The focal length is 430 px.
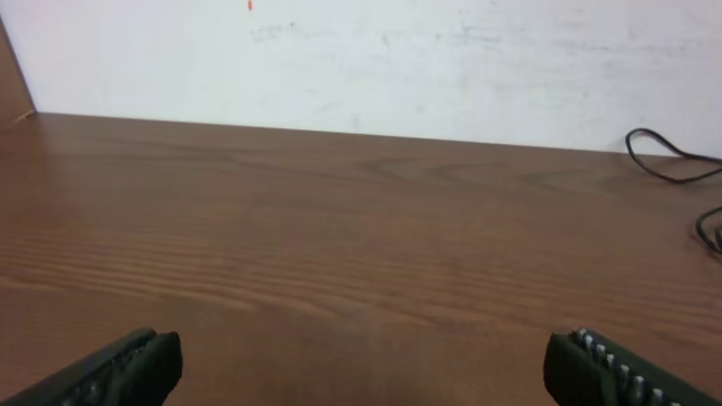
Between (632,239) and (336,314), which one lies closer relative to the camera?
(336,314)

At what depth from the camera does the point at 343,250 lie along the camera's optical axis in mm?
392

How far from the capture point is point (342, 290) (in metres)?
0.35

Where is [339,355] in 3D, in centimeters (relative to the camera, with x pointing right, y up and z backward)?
(-1.5, -10.6, -29.4)

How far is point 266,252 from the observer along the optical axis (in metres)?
0.39

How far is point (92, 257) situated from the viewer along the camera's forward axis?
1.226 ft

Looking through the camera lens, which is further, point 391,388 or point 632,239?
point 632,239

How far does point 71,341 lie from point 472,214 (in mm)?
367

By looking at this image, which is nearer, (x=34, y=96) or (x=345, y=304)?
(x=345, y=304)

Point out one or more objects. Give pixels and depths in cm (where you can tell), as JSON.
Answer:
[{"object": "white wall", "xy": [402, 32], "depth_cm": 54.6}, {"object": "cable", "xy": [701, 224]}]

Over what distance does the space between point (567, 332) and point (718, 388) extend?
0.318 ft

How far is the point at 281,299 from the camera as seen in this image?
338 millimetres

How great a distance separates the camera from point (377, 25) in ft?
1.78

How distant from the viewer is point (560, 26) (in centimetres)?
52.2

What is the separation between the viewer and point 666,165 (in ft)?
1.85

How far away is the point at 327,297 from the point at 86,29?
53.5 cm

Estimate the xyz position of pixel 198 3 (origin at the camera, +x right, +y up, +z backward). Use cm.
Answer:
(-21.3, 26.1, -55.4)

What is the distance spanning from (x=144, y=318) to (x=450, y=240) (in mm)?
270
